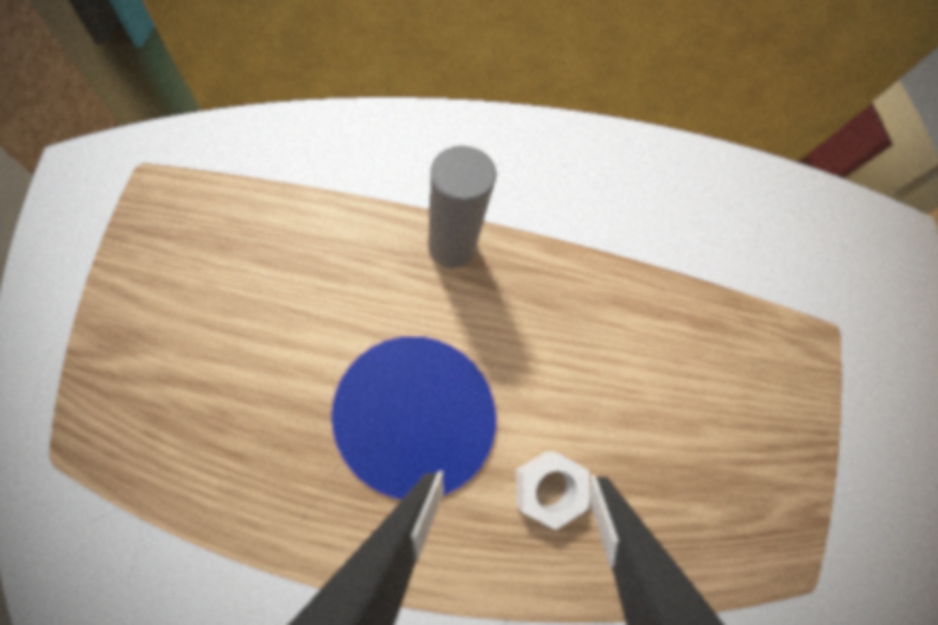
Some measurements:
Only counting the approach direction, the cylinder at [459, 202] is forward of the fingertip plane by 0.064 metres.
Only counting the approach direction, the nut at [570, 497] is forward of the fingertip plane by 0.101 metres.
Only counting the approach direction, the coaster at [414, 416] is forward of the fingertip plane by 0.106 metres.
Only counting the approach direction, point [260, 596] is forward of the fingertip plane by 0.049 metres.
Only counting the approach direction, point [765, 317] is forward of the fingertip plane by 0.188 metres.
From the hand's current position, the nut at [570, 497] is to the right.
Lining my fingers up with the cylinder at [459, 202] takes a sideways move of 0.026 metres left.
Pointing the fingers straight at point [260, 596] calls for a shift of 0.157 metres left and 0.127 metres down.
